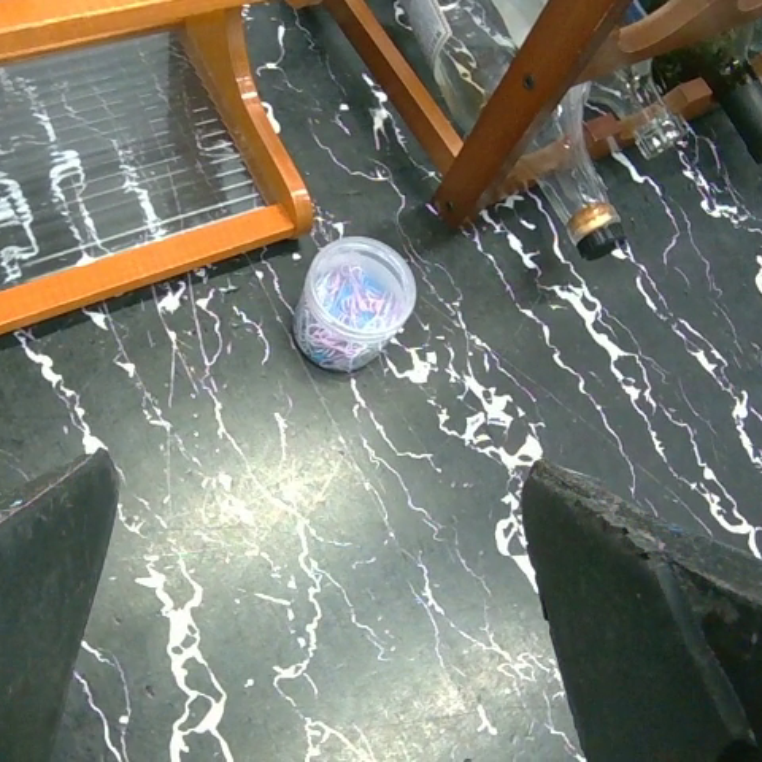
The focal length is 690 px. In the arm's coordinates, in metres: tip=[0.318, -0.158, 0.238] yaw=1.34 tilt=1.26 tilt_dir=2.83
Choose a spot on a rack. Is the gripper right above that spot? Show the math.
Rack: at (577, 46)
Spot straight below the gripper: (221, 575)
Offset right in the picture ≈ 0.137 m
Offset up in the picture ≈ 0.221 m
Picture right, in the arm's axes = (cos(yaw), sin(yaw)) = (cos(1.34), sin(1.34)) = (0.229, 0.973)
Picture up, in the arm's axes = (-sin(yaw), cos(yaw)) = (-0.973, 0.229)
Move = offset right * picture right + offset up * picture up = 0.137 * (0.229, 0.973) + 0.221 * (-0.973, 0.229) = (-0.184, 0.184) m
New position = tip + move = (0.318, -0.158) + (-0.184, 0.184) = (0.134, 0.026) m
Distance to move = sqrt((-0.184)^2 + 0.184^2) = 0.260 m
Lined up (within 0.02 m)? 0.260 >= 0.02, so no
